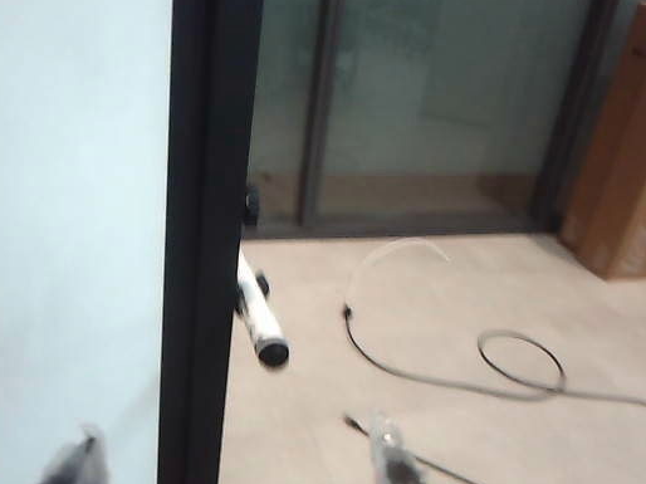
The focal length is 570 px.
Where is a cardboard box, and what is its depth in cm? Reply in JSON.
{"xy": [637, 151], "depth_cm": 215.5}
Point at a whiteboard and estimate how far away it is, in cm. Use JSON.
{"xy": [10, 176], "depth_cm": 25.6}
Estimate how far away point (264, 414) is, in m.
1.396
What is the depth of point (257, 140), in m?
2.042
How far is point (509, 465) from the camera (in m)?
1.344
